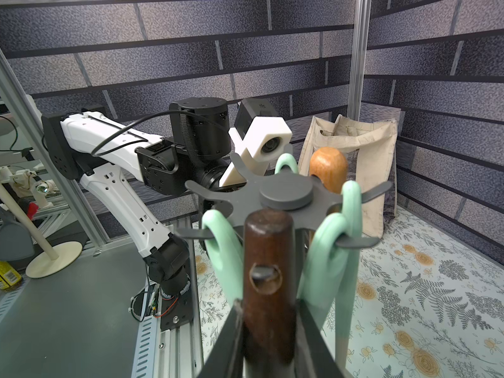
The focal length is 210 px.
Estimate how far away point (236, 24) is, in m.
0.615
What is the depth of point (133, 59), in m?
0.562
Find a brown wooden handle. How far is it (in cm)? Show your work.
Pixel: (270, 285)
Edge pixels: (243, 292), (296, 292)
Size in pixels = 296 - 243 = 53 px
True size ≈ 2.0 cm
Distance = focal length · true size / size in pixels = 210 · 2.0 / 53 = 7.9 cm
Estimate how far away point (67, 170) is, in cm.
39.3
